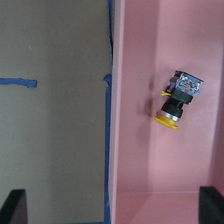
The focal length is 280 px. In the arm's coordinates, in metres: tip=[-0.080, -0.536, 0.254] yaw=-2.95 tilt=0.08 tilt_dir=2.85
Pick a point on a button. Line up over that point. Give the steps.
Button: pixel (179, 101)
Spot straight below the gripper: (87, 108)
Error right in the picture ≈ 0.123 m
Error up in the picture ≈ 0.011 m
Picture right, in the arm's axes = (cos(yaw), sin(yaw)) = (cos(-2.95), sin(-2.95)) = (-0.982, -0.190)
Picture up, in the arm's axes = (-sin(yaw), cos(yaw)) = (0.190, -0.982)
Move = error right × picture right + error up × picture up = 0.123 × (-0.982, -0.190) + 0.011 × (0.190, -0.982) = (-0.119, -0.034) m
Target = tip + move = (-0.080, -0.536) + (-0.119, -0.034) = (-0.199, -0.570) m
Length of the move = √((-0.119)² + (-0.034)²) = 0.124 m
Already lined up (within 0.02 m)? 0.124 ≥ 0.02, so no
